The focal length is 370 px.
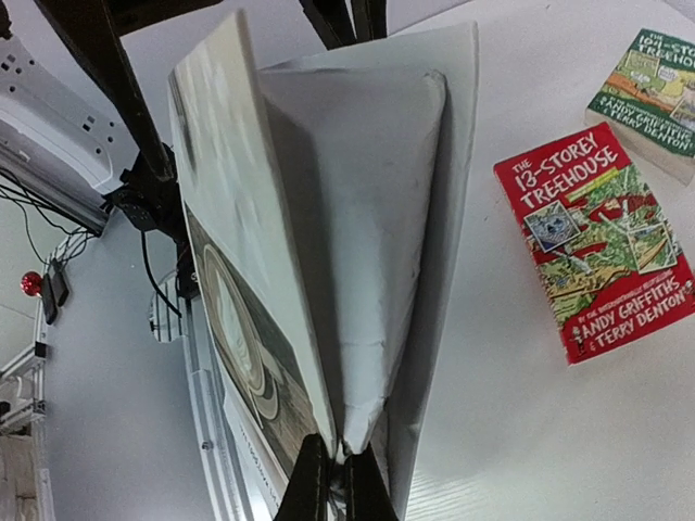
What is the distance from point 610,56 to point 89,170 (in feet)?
2.021

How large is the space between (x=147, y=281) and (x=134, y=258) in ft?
0.228

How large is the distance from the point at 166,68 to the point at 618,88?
1.918 ft

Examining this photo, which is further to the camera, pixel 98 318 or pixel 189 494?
pixel 98 318

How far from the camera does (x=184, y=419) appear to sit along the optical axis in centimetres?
37.0

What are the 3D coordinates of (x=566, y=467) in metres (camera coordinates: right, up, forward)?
(0.173, -0.158, 0.220)

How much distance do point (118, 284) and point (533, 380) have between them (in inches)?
22.63

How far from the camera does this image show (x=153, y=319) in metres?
0.452

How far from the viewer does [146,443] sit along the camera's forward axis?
38.1 cm

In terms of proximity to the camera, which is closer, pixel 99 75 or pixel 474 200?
pixel 99 75

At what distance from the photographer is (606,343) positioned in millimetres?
230

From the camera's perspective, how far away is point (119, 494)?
368 millimetres

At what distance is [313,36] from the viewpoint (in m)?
0.481

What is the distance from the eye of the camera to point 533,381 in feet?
0.849

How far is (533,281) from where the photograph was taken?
289mm

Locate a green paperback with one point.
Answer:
(652,81)

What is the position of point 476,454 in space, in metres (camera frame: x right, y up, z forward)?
(0.107, -0.152, 0.255)

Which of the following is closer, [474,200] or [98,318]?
[474,200]
